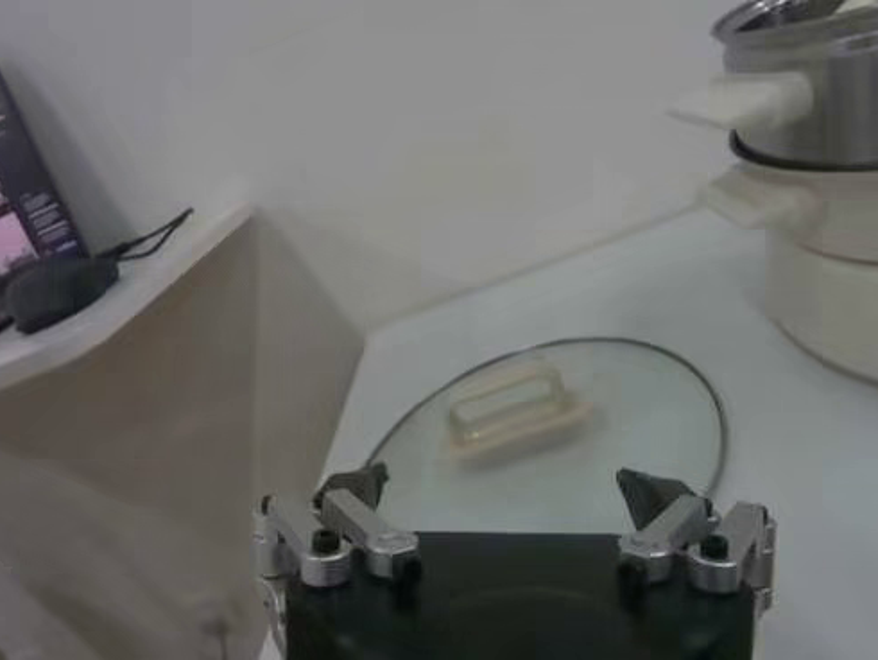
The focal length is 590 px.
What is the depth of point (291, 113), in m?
0.65
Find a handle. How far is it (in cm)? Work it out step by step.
Position in the image: (748, 101)
Endpoints: (676, 104), (812, 99)
Size in pixels = √((812 - 676)² + (104 - 99)²) = 136 px
Physical size ≈ 7.6 cm
Depth = focal length × physical size / size in pixels = 590 × 7.6 / 136 = 33.0 cm
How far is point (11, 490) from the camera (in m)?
0.89
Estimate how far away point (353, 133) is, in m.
0.66
